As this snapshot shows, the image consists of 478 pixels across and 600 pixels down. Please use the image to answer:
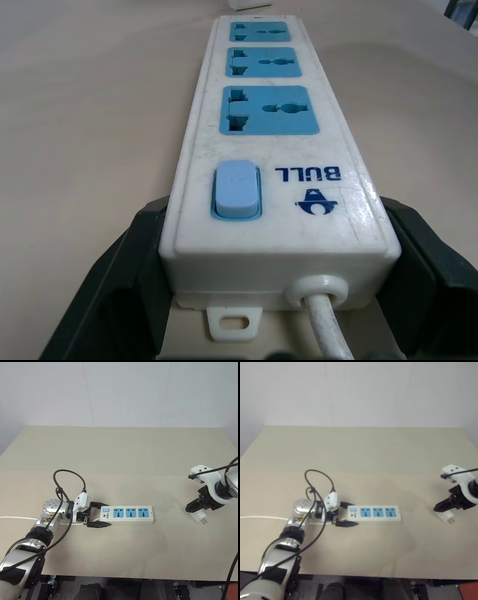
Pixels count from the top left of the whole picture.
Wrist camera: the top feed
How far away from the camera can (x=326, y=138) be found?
9.2 centimetres

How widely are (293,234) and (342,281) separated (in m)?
0.02

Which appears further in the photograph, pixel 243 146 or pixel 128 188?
pixel 128 188

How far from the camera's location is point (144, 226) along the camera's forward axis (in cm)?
7.4

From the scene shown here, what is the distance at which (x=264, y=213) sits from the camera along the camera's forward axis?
0.237 feet

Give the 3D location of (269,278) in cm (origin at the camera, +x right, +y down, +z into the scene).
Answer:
(0.7, 2.4, 7.2)

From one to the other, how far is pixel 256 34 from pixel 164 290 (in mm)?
143

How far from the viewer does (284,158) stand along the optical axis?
8.5 centimetres

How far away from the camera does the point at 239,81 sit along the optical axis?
120 millimetres

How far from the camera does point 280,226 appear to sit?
0.229 feet

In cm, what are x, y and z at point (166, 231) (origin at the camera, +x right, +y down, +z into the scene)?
(-1.7, 1.2, 7.0)

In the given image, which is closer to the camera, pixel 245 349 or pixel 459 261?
pixel 459 261

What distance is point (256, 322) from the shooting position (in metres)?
0.08

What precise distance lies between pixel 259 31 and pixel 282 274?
0.14m

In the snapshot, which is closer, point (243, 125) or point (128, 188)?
point (243, 125)

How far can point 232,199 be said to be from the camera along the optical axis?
7.1cm

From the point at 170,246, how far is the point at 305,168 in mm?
42
